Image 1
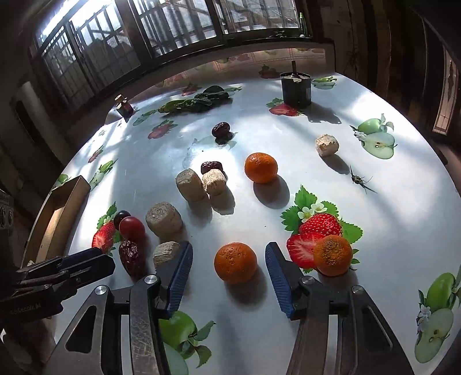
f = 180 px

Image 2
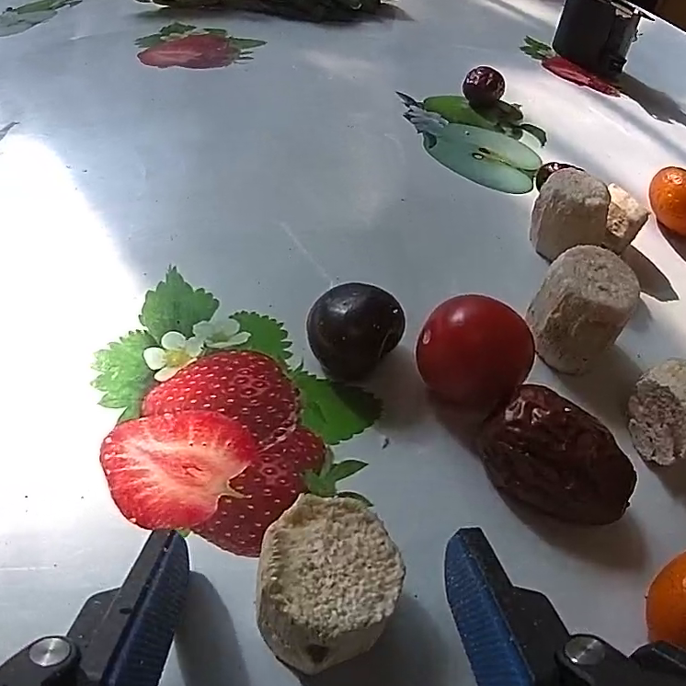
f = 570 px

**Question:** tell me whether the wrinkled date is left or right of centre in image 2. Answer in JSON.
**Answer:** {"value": "right"}

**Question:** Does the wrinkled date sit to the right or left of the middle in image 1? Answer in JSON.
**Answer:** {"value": "left"}

